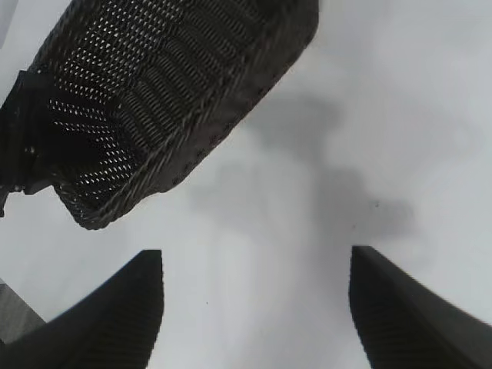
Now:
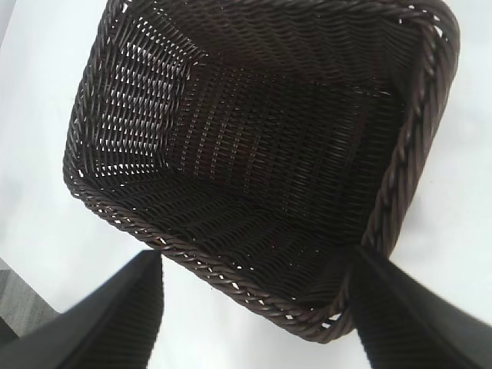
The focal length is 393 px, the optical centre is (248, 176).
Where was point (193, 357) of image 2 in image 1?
out of view
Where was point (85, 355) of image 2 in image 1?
on the gripper
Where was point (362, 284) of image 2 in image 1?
on the gripper
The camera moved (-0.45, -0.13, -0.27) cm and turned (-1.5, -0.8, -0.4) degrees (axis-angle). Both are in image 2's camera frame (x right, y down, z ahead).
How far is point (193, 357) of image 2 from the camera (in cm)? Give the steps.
In image 1: out of view, so can't triangulate
Depth ≈ 35.7 cm
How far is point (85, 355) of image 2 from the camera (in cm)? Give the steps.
In image 1: it moves with the camera, so can't triangulate
Depth ≈ 7.0 cm
